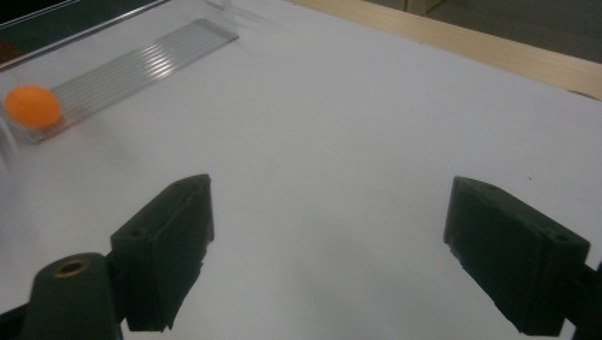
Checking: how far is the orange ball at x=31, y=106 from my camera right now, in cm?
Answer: Looks like 28.4 centimeters.
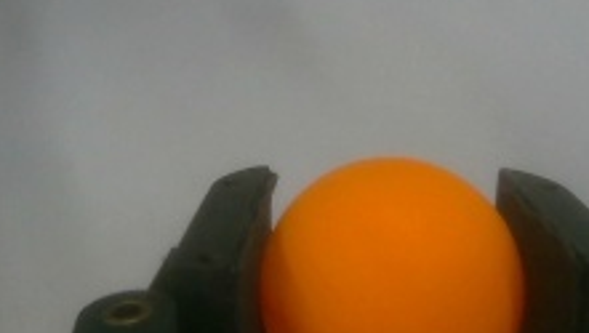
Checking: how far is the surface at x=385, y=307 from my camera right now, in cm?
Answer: Looks like 6.7 centimeters.
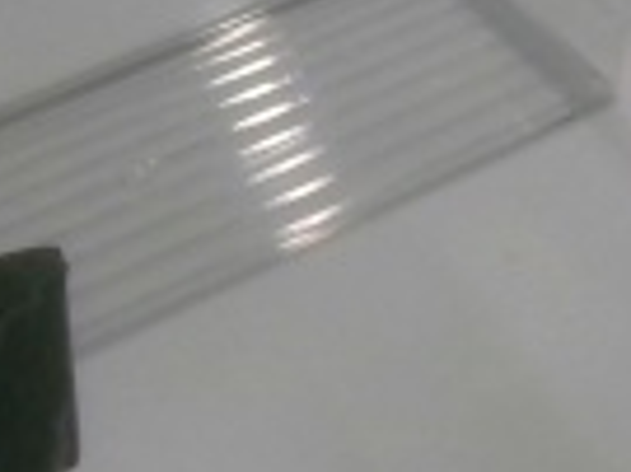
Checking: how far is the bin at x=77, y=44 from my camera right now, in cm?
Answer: Looks like 29.5 centimeters.
